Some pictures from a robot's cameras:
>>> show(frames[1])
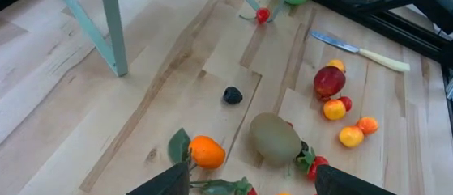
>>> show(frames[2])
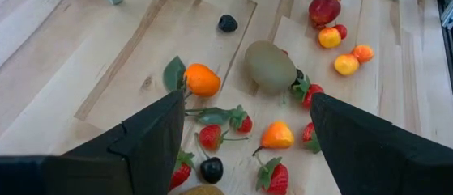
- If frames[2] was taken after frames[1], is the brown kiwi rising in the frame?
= yes
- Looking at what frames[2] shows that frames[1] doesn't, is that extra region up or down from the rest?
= down
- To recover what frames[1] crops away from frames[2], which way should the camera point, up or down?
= down
